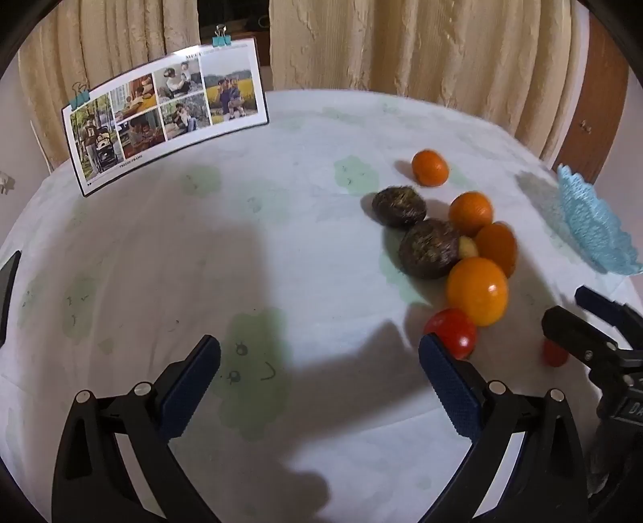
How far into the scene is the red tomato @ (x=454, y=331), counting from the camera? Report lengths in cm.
10.5 cm

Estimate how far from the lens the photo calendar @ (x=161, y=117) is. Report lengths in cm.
22.8 cm

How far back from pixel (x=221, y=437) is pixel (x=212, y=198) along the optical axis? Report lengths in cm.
10.6 cm

